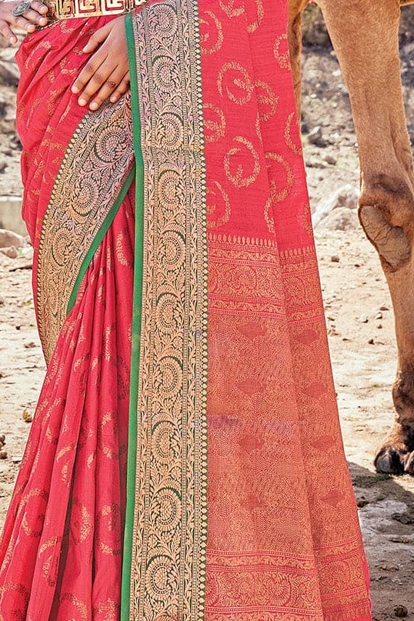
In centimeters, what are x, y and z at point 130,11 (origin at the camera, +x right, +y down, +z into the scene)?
(-16, -62, 228)

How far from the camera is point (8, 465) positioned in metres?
4.03

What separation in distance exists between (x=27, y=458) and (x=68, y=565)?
22 cm

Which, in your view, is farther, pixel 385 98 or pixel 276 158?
pixel 385 98

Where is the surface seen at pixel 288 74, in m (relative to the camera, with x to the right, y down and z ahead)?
(0.17, -0.50, 2.36)

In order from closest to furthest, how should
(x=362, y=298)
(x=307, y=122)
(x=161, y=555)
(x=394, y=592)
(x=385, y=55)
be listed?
(x=161, y=555), (x=394, y=592), (x=385, y=55), (x=362, y=298), (x=307, y=122)

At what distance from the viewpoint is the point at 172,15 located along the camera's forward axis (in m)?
2.24

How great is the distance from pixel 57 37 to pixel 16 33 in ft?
0.49

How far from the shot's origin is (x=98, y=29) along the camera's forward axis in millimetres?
2283

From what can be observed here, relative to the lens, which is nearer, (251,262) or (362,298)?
(251,262)

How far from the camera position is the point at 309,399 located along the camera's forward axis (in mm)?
2358

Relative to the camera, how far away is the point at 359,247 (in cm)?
817

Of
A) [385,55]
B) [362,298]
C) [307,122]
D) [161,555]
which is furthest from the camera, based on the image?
[307,122]

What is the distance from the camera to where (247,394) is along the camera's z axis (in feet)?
7.26

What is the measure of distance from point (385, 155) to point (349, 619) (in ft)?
6.89

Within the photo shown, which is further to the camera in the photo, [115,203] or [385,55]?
[385,55]

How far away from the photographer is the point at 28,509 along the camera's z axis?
7.18 ft

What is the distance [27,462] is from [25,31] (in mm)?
930

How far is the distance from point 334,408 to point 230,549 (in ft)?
1.30

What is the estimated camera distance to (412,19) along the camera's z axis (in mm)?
26378

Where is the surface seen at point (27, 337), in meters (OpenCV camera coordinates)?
(-0.97, 0.14, 6.03)

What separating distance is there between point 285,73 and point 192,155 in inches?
12.5

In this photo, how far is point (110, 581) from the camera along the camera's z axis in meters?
2.15
